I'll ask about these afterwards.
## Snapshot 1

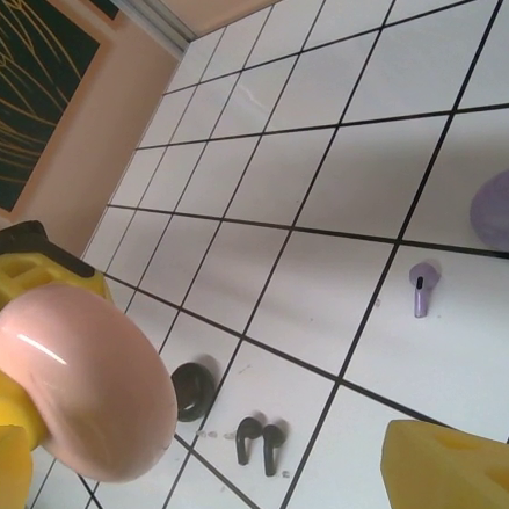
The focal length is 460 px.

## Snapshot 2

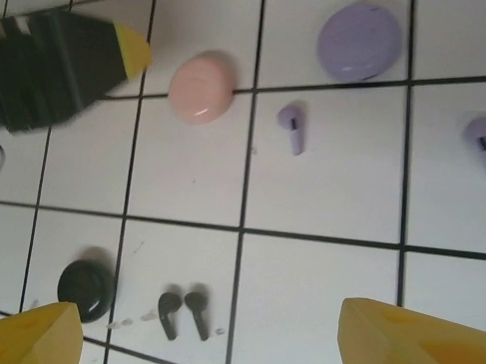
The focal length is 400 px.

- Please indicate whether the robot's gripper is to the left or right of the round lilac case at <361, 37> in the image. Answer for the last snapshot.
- left
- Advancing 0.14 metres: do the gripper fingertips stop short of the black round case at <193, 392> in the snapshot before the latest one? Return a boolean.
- true
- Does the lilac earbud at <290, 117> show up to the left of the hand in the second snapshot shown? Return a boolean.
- false
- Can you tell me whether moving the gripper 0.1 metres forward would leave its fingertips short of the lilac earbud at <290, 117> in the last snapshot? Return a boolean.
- true
